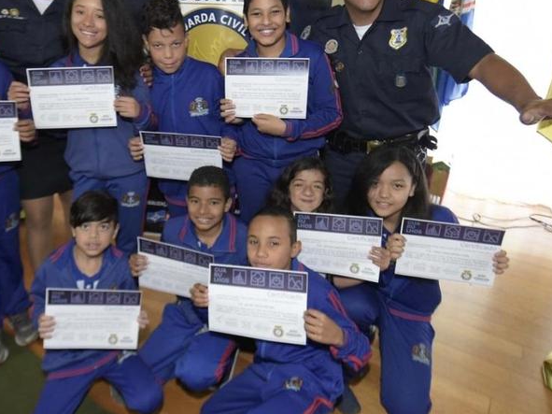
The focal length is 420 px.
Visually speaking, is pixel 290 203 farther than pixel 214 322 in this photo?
Yes

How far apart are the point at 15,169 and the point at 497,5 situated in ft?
12.7

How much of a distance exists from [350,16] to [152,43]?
40.9 inches

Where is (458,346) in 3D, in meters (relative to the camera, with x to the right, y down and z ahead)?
(1.03, 0.79, 2.65)

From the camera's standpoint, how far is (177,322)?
7.15ft

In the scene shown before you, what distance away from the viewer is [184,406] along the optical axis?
209cm

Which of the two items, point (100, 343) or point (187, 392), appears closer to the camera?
point (100, 343)

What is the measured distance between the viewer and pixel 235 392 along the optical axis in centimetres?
193

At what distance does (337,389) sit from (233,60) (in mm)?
1500

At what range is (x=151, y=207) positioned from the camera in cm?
336

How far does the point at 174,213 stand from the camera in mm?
2479

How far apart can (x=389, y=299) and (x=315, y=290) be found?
70cm

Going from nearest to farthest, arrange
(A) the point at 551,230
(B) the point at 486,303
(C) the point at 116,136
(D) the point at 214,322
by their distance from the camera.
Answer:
(D) the point at 214,322
(C) the point at 116,136
(B) the point at 486,303
(A) the point at 551,230

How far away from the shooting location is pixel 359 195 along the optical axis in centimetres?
207

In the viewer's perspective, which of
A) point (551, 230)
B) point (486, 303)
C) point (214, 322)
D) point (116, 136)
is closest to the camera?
point (214, 322)

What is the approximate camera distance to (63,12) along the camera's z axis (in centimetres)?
192

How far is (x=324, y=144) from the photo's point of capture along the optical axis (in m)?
2.37

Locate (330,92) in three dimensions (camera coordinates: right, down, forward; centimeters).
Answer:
(26, -58, 209)

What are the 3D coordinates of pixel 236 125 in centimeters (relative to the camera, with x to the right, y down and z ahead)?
(-22, -45, 223)

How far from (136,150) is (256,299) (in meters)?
0.98

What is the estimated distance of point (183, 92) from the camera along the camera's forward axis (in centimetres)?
209

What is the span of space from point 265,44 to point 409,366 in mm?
1710
